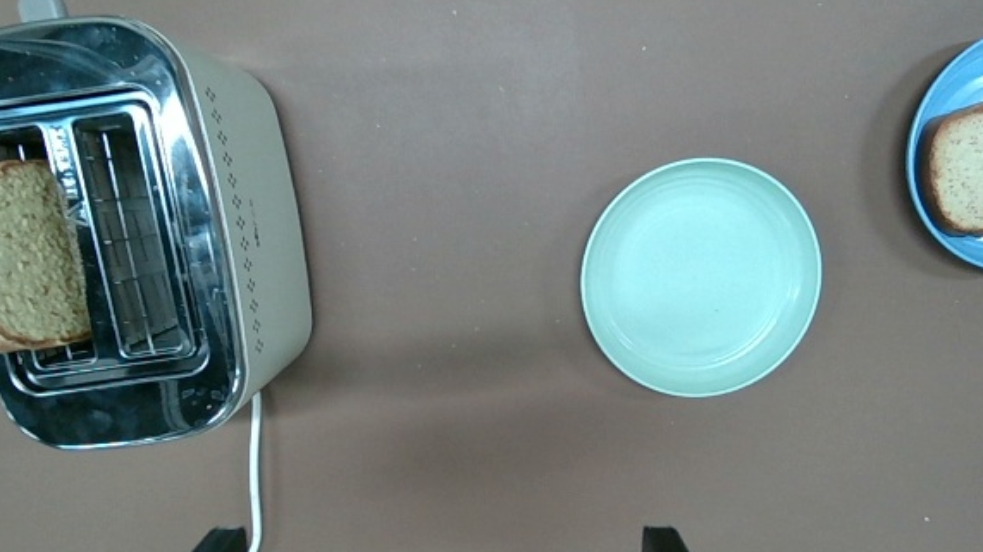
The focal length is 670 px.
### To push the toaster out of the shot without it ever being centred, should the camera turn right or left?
right

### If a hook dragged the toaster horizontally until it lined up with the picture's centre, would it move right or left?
right

